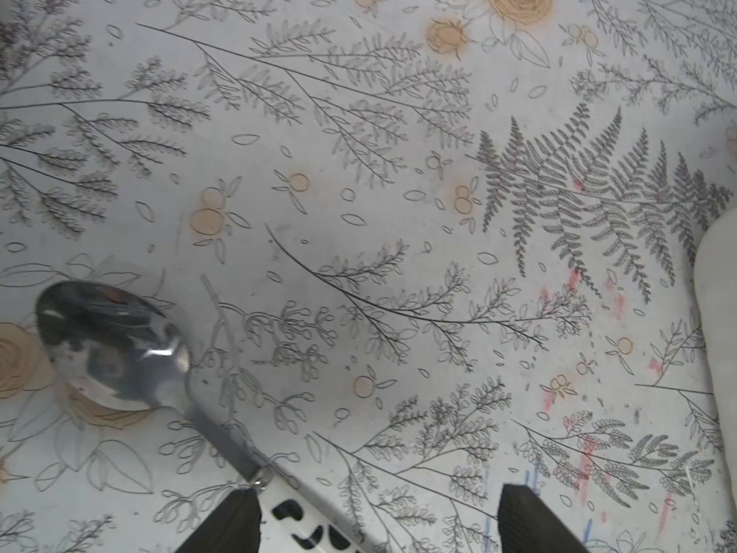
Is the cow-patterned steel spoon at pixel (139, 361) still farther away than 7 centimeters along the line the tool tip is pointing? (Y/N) N.
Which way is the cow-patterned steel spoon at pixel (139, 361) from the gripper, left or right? left
